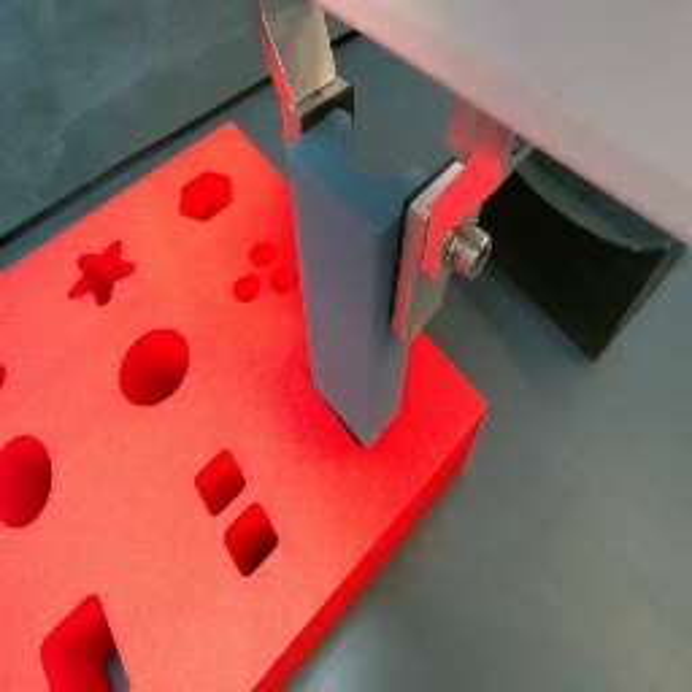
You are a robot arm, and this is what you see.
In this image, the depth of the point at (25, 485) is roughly 210 millimeters.
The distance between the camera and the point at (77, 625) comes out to 175 millimeters.
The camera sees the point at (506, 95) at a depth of 68 millimeters.
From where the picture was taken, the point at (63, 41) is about 328 millimeters away.
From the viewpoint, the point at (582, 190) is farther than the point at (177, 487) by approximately 121 millimeters.
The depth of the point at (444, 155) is 348 millimeters.
